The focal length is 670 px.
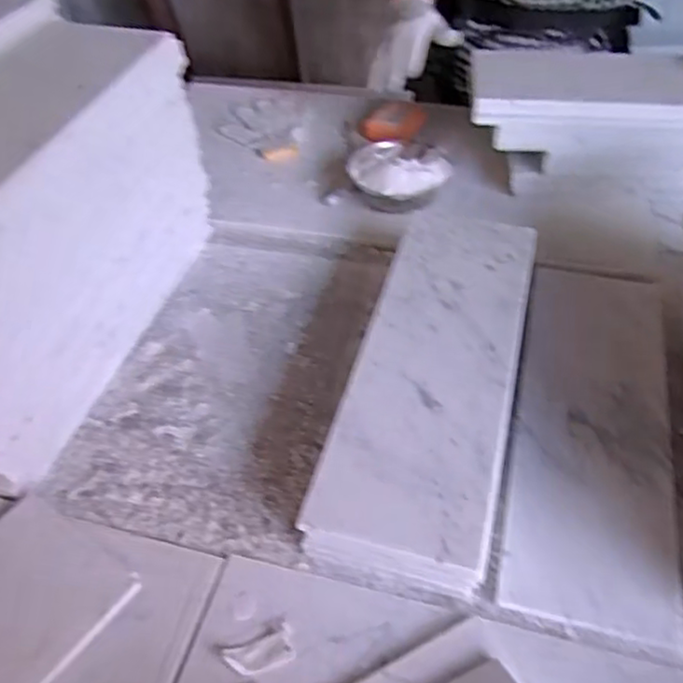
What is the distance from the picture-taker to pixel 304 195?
1.012 m

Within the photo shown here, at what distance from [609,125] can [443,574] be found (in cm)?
67.3

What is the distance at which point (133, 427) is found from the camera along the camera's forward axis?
72.8 centimetres

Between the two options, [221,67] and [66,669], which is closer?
[66,669]

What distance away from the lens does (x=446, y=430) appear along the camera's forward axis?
0.624 meters

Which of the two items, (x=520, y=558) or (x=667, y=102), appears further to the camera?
(x=667, y=102)

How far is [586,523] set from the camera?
626mm

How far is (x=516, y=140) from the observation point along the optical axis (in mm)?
937

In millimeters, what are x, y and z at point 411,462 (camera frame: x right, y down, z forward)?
(62, 108, 600)

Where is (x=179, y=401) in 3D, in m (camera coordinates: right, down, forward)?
(-0.182, 0.068, 0.752)

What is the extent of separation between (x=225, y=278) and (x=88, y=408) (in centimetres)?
25.3

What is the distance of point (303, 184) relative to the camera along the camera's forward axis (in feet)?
3.392

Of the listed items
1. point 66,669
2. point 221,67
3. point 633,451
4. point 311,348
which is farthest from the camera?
point 221,67

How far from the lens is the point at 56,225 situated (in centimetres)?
61.9

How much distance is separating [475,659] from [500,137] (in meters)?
0.684

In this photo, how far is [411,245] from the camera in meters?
0.812

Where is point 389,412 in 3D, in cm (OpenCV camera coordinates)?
(4.6, 6.8, 63.7)

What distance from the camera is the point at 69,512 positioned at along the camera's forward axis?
0.653 meters

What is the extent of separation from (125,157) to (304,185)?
37.0cm

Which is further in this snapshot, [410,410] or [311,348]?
[311,348]

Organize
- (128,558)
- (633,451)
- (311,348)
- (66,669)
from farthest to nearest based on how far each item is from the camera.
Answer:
(311,348), (633,451), (128,558), (66,669)

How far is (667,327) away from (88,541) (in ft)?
2.268

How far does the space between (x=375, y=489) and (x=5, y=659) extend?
0.328m
